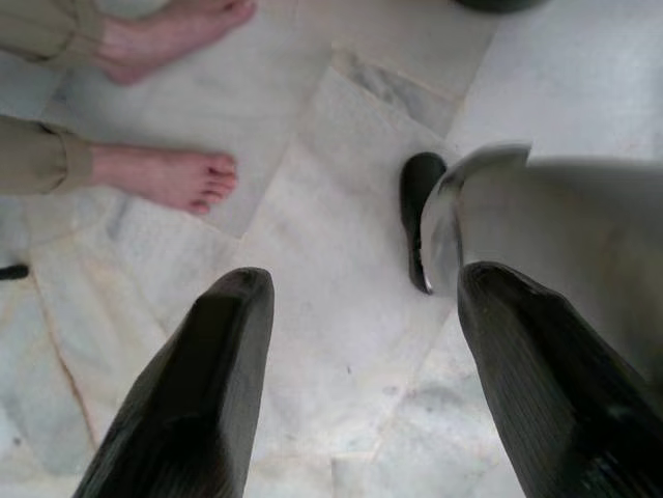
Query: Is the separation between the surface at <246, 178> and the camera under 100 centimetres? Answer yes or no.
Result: yes
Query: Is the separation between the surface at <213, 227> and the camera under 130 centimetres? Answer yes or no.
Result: yes
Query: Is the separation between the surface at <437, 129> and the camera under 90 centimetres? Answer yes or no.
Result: yes
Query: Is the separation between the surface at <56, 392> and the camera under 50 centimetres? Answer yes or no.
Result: no
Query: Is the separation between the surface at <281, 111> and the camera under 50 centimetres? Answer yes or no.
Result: no
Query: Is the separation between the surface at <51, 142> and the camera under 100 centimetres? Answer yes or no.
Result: yes
